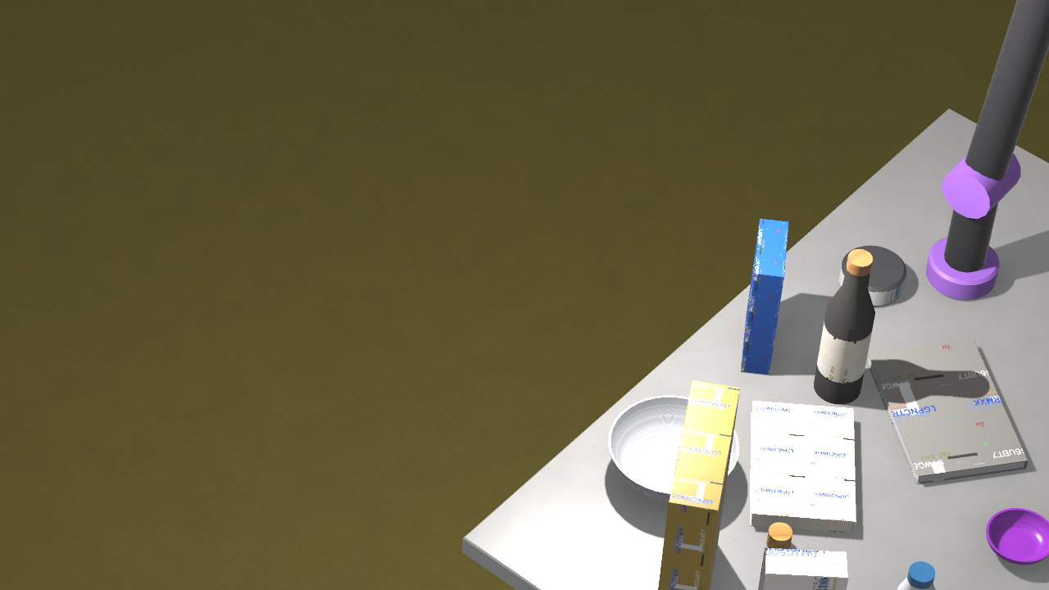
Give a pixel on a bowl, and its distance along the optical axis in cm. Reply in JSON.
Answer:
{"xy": [1019, 536], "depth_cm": 344.0}

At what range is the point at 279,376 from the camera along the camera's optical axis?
15.235ft

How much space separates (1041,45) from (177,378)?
5.748 ft

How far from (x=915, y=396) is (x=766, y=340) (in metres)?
0.201

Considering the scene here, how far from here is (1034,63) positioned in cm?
343.8

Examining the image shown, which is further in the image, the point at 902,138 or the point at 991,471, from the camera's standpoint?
the point at 902,138

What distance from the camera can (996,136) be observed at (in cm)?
353.1

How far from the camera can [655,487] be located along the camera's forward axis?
346.9 centimetres

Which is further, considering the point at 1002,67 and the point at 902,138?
the point at 902,138

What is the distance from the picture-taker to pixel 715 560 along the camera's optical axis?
3.399 metres

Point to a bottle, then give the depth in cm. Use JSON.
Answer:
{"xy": [846, 334], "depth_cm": 349.3}

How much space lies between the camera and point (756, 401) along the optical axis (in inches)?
139.73

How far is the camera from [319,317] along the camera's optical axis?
474.0 cm

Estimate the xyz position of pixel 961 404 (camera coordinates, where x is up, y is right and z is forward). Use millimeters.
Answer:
(-137, 548, 3571)

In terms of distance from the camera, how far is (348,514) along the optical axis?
175.07 inches

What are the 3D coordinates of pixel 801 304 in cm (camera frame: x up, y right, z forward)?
(-1.2, 36.1, 370.4)

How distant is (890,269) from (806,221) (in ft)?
4.097

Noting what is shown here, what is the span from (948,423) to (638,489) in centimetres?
41.8
